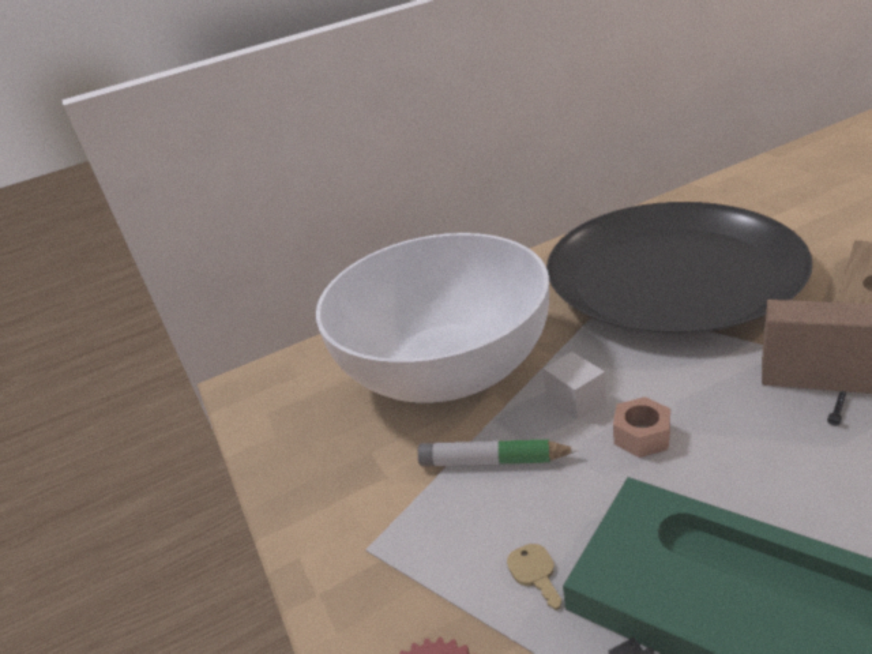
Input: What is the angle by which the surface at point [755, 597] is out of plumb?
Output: 90°.
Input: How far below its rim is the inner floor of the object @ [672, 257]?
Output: 0.6 inches.
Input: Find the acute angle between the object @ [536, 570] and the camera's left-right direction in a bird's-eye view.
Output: 69°.
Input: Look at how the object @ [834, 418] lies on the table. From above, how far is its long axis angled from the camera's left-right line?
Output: 56°.
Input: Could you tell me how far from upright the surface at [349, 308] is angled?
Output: 19°.
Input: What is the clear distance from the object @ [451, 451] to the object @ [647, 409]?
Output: 0.9 inches.
